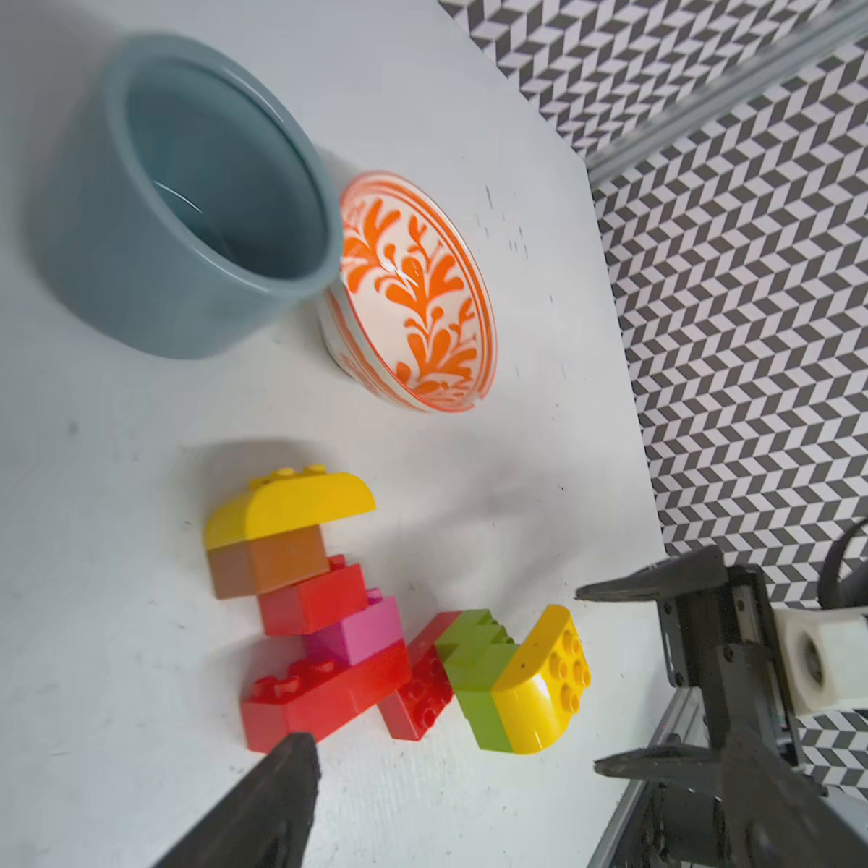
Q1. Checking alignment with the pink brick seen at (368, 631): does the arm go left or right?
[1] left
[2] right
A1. 1

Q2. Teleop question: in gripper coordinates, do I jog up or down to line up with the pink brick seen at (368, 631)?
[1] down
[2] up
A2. 1

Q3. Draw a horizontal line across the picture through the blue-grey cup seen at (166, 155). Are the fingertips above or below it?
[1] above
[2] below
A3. 2

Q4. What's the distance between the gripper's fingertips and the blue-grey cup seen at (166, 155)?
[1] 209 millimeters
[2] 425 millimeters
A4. 1

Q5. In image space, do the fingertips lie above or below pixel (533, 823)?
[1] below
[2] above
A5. 2

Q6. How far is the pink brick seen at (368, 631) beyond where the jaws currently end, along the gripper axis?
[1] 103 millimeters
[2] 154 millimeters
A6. 1

